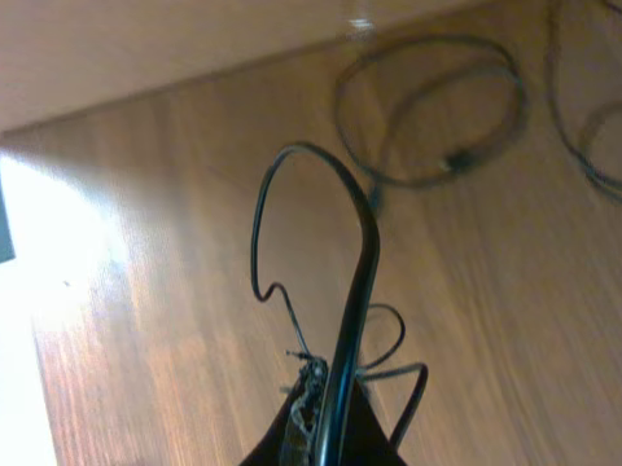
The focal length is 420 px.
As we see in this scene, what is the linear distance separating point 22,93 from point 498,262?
1.549 feet

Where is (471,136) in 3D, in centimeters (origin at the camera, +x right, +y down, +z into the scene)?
(16.8, -10.1, 43.0)

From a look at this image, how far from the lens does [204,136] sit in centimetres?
43.6

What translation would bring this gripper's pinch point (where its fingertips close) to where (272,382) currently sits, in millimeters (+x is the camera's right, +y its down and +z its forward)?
(-39, 101, 286)

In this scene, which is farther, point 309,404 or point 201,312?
point 201,312

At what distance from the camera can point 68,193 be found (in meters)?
0.42

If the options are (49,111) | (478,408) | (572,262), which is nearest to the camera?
(478,408)

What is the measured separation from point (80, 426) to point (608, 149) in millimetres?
580

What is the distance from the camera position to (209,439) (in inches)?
14.65

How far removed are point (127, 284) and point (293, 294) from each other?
0.16 metres

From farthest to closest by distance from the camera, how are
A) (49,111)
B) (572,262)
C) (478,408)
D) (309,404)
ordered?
(49,111), (572,262), (478,408), (309,404)

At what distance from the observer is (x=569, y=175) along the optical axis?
1.375 feet

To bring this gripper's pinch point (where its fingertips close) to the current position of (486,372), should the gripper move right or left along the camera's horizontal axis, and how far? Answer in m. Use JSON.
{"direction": "right", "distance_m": 0.158}

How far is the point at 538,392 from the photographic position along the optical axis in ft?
1.22

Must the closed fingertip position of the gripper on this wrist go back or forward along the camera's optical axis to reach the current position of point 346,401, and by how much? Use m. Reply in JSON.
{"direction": "back", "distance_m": 0.023}

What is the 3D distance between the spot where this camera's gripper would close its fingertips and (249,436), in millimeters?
318

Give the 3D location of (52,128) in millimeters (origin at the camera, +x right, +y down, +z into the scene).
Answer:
(-262, -106, 441)

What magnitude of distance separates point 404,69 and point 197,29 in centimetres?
21.4

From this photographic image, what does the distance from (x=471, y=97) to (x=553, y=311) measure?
235 mm

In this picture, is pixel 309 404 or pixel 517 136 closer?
pixel 309 404

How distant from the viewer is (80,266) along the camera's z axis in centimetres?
40.9

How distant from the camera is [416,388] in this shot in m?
0.38

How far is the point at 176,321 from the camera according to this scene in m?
0.40

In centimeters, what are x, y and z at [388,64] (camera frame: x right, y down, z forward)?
(8.4, -18.3, 45.1)

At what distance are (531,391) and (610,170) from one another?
0.801ft

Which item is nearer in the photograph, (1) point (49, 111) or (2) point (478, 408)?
(2) point (478, 408)

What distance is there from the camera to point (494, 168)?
0.42 metres
